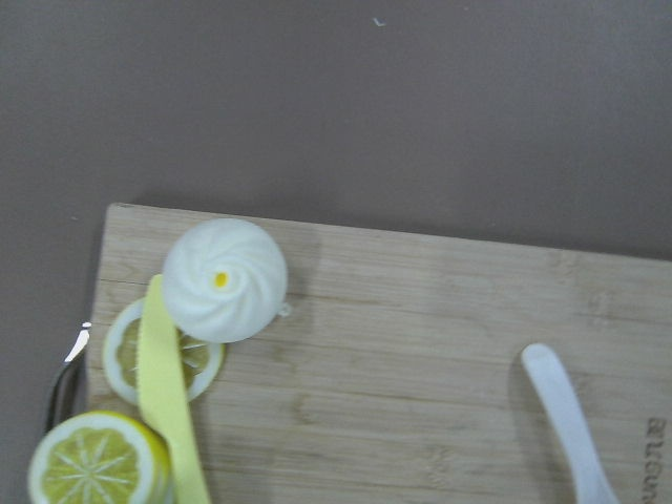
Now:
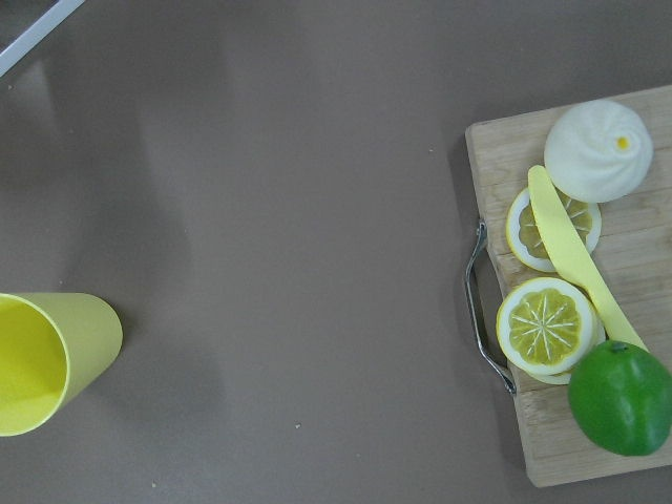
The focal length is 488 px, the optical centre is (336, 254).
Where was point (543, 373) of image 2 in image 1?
out of view
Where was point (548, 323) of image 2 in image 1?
[97, 473]
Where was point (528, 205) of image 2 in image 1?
[140, 318]
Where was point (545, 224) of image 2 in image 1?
[146, 347]
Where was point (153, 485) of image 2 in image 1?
out of view
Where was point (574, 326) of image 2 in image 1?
[130, 484]
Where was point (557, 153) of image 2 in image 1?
[167, 268]
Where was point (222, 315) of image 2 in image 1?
out of view
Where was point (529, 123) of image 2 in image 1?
[178, 223]
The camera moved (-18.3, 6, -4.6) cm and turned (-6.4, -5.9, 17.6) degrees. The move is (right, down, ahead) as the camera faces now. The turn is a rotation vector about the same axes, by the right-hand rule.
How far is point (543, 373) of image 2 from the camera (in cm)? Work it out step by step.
In image 1: out of view, so can't triangulate
Depth ≈ 29.5 cm
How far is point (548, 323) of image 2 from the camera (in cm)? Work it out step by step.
In image 1: (97, 473)
Lens distortion: small
Without the rotation = (97, 473) rotated by (6.4, 5.9, -17.6) degrees = (227, 453)
Parallax in x = 227 − 548 = -321 px
Pixels from centre = 227 − 336 = -109 px
Depth = (focal length × move right − pixels from centre × move ahead) / parallax = (488 × (-18.3) − (-109) × (-4.6)) / (-321) = (-8930.4 − 501.4) / (-321) = -9431.8 / (-321) = 29.4 cm
